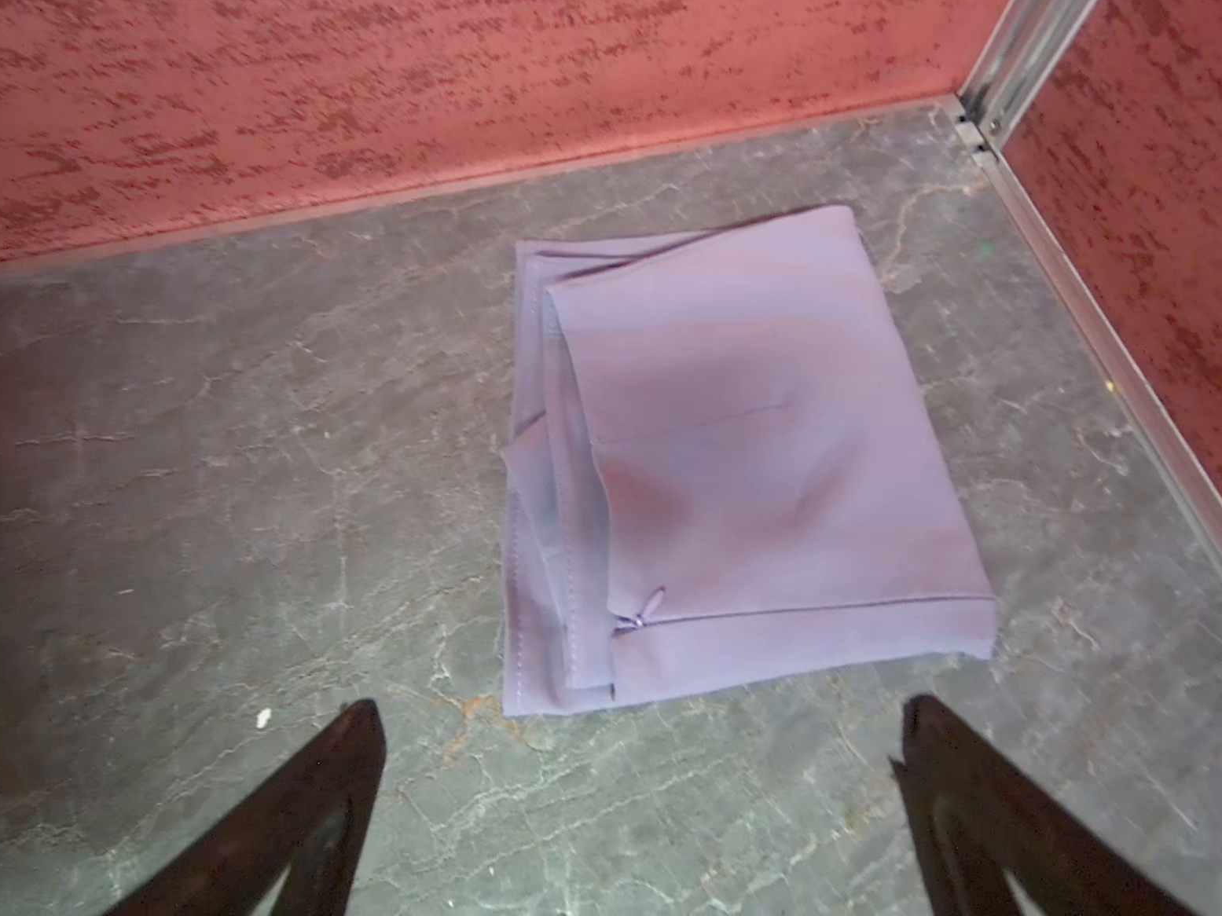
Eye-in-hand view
Input: Tell me if the lavender-grey skirt at (745, 462) is wider than 40 centimeters. (Y/N)
Output: N.
Input: Where along the depth axis is the lavender-grey skirt at (745, 462), counting from the camera, in cm?
Output: 24.4
